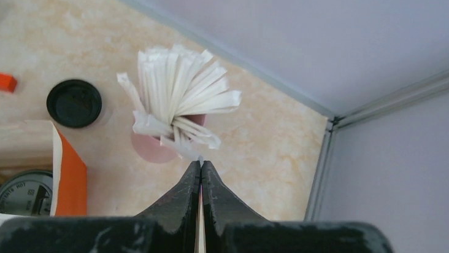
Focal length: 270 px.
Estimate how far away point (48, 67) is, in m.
0.509
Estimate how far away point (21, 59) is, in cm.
49.8
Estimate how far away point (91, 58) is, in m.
0.540
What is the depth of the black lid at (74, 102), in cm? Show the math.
Physical size ~ 9.1 cm
Endpoints: (74, 79), (74, 128)
Size in the image = 128 - 79 = 49 px
Distance from the camera = focal length * physical size / size in the image = 270 * 9.1 / 49 = 50.1 cm
